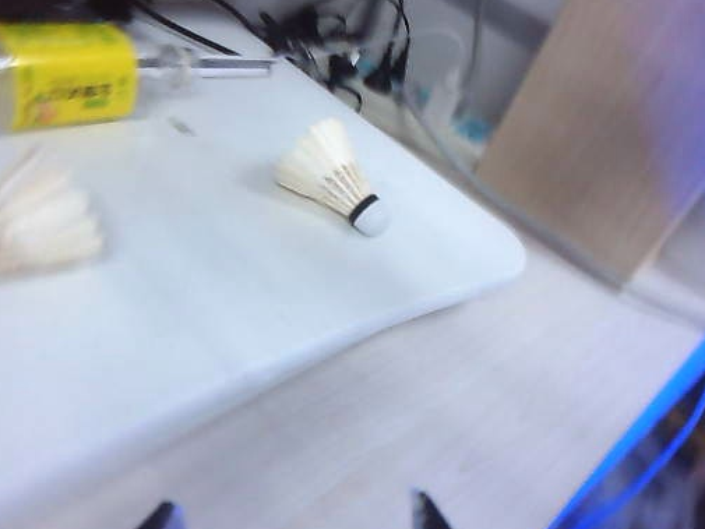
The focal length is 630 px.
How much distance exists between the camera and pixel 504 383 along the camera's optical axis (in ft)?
1.551

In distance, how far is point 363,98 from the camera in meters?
0.745

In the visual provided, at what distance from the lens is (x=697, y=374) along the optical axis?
657mm

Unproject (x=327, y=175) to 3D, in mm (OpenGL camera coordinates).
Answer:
(-18, 63, -444)

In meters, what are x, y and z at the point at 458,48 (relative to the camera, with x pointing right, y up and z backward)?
(0.140, 0.285, -0.833)

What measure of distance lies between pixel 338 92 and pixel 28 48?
1.289 feet

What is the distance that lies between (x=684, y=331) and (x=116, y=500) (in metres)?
0.538

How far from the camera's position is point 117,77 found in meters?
0.435

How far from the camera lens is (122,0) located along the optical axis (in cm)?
60.1

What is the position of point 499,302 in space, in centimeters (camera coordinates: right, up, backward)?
(12.8, -3.3, -55.2)

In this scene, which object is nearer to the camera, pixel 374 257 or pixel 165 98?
pixel 374 257

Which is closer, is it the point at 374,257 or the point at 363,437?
the point at 363,437

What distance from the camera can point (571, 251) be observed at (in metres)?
0.649

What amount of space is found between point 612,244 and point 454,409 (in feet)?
0.977

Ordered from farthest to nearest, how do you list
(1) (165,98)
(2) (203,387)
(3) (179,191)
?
(1) (165,98) > (3) (179,191) > (2) (203,387)

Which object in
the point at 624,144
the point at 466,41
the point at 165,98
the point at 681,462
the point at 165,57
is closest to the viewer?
the point at 165,57

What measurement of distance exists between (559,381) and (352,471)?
0.206 meters

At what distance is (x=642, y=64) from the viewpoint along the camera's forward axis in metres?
0.568

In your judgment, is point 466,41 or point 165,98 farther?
point 466,41

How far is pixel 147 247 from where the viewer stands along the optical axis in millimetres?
372

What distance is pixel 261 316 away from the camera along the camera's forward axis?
1.181 ft

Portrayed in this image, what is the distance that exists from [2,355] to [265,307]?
0.134m

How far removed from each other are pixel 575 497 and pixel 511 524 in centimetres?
7.1
